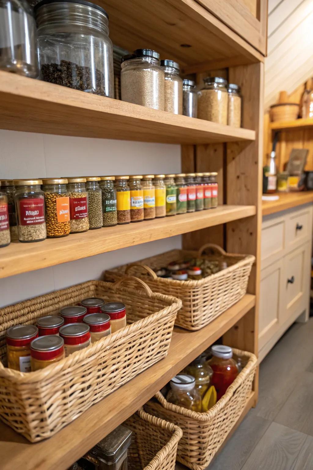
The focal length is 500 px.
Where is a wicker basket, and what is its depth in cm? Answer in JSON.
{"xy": [195, 291], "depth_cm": 120.4}
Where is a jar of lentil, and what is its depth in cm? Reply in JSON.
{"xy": [30, 210], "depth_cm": 87.1}
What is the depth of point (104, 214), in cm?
105.0
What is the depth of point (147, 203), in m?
1.149
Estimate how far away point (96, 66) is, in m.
0.924
